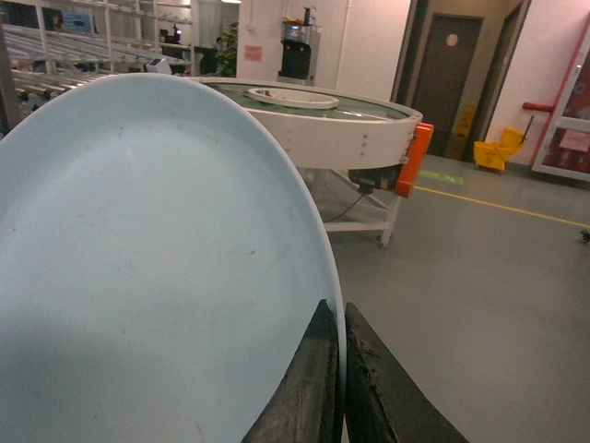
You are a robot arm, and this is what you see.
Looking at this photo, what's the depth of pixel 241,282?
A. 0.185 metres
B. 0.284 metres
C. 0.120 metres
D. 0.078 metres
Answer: C
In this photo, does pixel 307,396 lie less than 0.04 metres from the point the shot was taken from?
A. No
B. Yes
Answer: A
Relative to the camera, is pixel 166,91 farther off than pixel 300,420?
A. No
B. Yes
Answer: B
